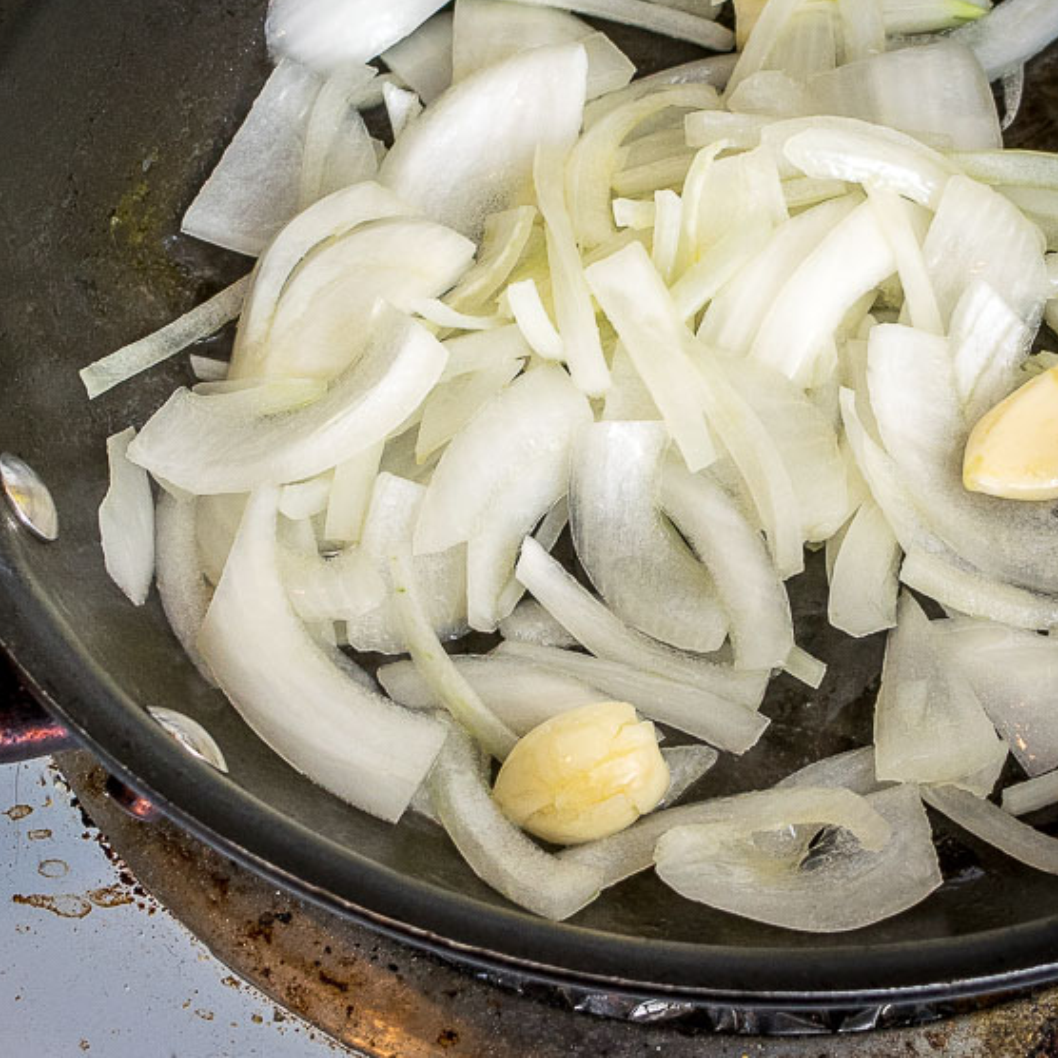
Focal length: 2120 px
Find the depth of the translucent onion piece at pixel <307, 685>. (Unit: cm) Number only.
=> 31.9
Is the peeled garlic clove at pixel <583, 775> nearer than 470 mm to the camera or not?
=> Yes.
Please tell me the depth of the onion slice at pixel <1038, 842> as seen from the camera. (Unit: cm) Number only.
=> 32.0
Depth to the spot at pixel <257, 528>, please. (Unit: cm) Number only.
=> 32.6
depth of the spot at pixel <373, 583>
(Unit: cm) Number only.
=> 33.1
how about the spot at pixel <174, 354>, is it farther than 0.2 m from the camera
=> Yes.
